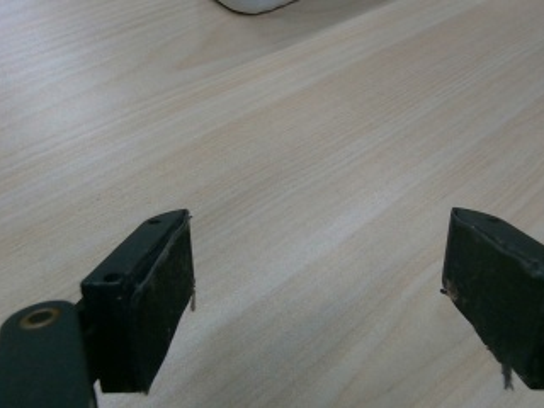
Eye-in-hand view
In terms of distance to the camera, which is greater: pixel [466, 26] or pixel [408, 334]?
Pixel [466, 26]
Which is farther out, pixel [136, 31] or pixel [351, 232]?
Pixel [136, 31]
How far away from the viewer does pixel [291, 230] sit?
Roughly 149 millimeters
How far back from the lens is pixel [425, 143]?
Roughly 177 millimeters
Where along the depth axis is pixel [84, 124], counting from the camera?
Roughly 180 millimeters
Tell me the distance between pixel [291, 230] and pixel [425, 143].
Roughly 83 millimeters
